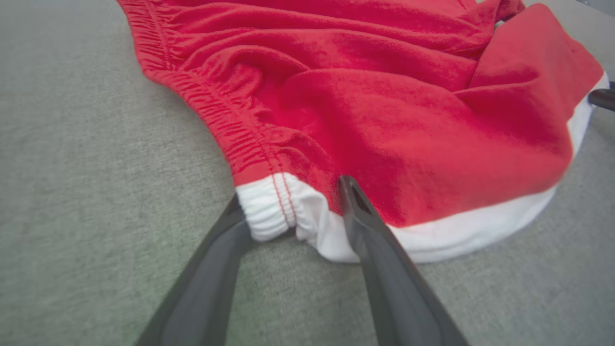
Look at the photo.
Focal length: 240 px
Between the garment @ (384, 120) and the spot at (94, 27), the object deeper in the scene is the spot at (94, 27).
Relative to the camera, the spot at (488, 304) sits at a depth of 10.2 cm.
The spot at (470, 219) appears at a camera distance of 11.2 cm.
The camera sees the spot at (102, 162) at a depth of 10.0 cm.
